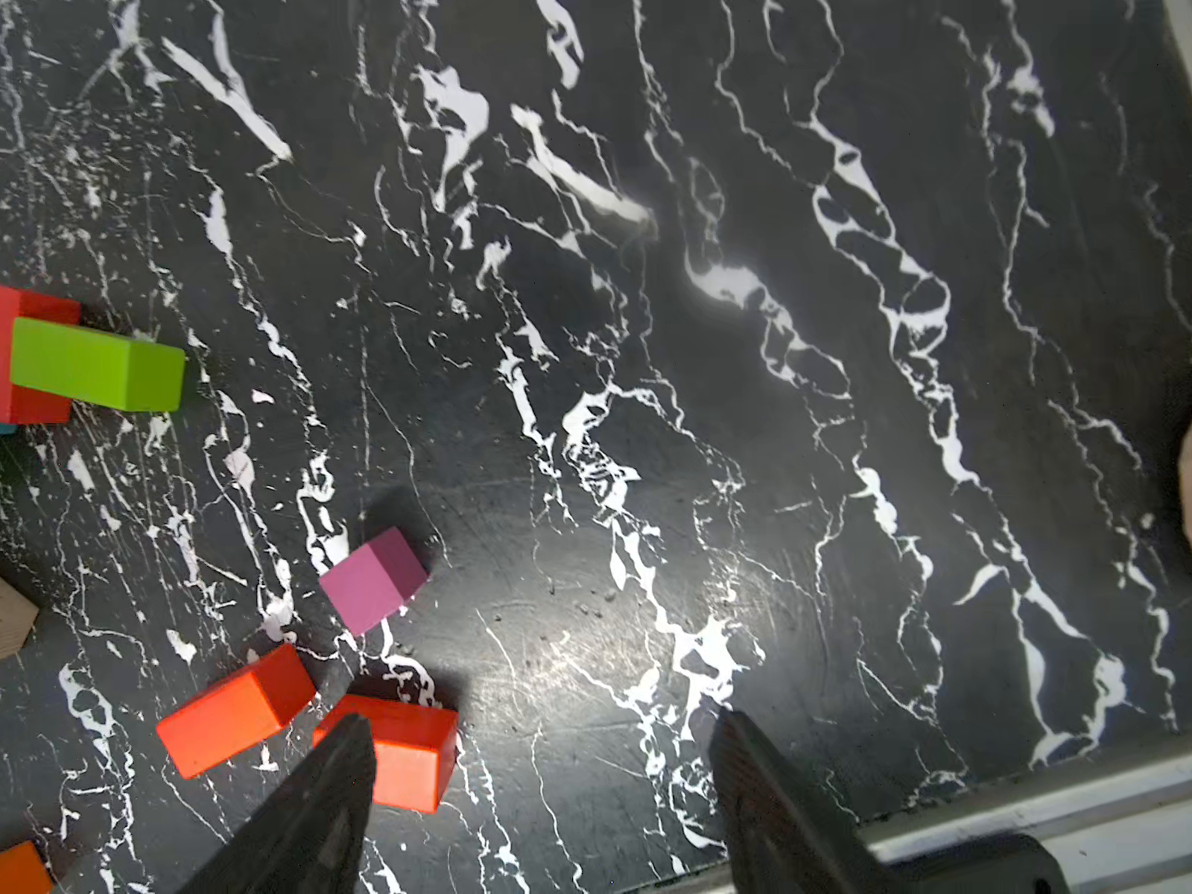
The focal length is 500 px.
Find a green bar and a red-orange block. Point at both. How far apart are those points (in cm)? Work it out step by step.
Green bar: at (71, 361), depth ≈ 22.4 cm
Red-orange block: at (261, 696), depth ≈ 22.7 cm
Offset in the image plane ≈ 16.4 cm
Depth offset = 22.7 - 22.4 = 0.3 cm
Straight-line distance = √(offset in the image plane² + depth offset²) = √(16.4² + 0.3²) = 16.4 cm
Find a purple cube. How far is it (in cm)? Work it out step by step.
Position in the image: (369, 585)
Opposite edges: (354, 550), (394, 611)
Size in pixels = √((394 - 354)² + (611 - 550)²) = 73 px
Real size ≈ 3.0 cm
Depth = focal length · real size / size in pixels = 500 · 3.0 / 73 = 20.5 cm
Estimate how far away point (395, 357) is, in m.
0.236
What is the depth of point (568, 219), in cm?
22.1
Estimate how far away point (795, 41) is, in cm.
20.4
